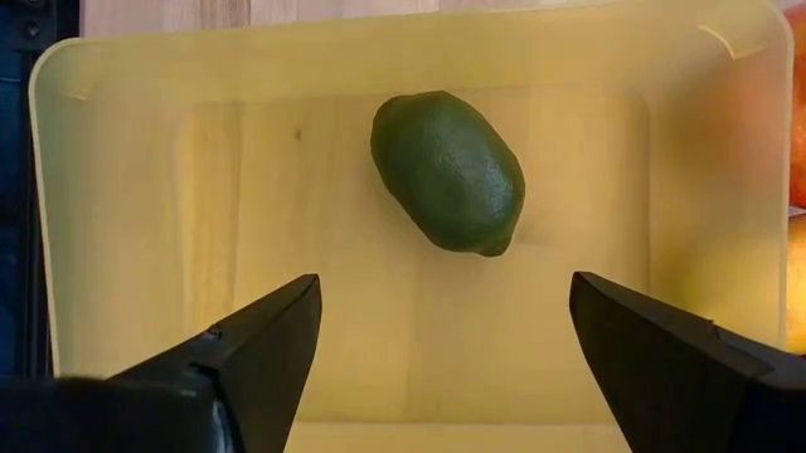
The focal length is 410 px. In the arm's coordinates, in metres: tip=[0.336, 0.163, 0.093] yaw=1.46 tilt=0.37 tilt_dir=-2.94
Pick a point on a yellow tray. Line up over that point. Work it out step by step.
Yellow tray: pixel (414, 315)
Where the gripper would land: (446, 262)
Offset right in the image ≈ -0.016 m
Offset up in the image ≈ -0.027 m
Image right, in the arm's axes = (cos(yaw), sin(yaw)) = (cos(1.46), sin(1.46)) = (0.111, 0.994)
Image up, in the arm's axes = (-sin(yaw), cos(yaw)) = (-0.994, 0.111)
Move = offset right · image right + offset up · image up = -0.016 · (0.111, 0.994) + (-0.027) · (-0.994, 0.111) = (0.025, -0.019) m
New position = tip + move = (0.336, 0.163) + (0.025, -0.019) = (0.361, 0.144) m
Length of the move = √(0.025² + (-0.019)²) = 0.031 m
Lined up before the move (within 0.02 m)? 0.031 ≥ 0.02, so no
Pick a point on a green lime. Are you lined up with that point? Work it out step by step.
Green lime: pixel (446, 170)
Where the gripper would land: (446, 262)
Offset right in the image ≈ 0.001 m
Offset up in the image ≈ 0.039 m
Image right, in the arm's axes = (cos(yaw), sin(yaw)) = (cos(1.46), sin(1.46)) = (0.111, 0.994)
Image up, in the arm's axes = (-sin(yaw), cos(yaw)) = (-0.994, 0.111)
Move = offset right · image right + offset up · image up = 0.001 · (0.111, 0.994) + 0.039 · (-0.994, 0.111) = (-0.039, 0.005) m
New position = tip + move = (0.336, 0.163) + (-0.039, 0.005) = (0.297, 0.168) m
Length of the move = √((-0.039)² + 0.005²) = 0.039 m
Lined up (within 0.02 m)? 0.039 ≥ 0.02, so no
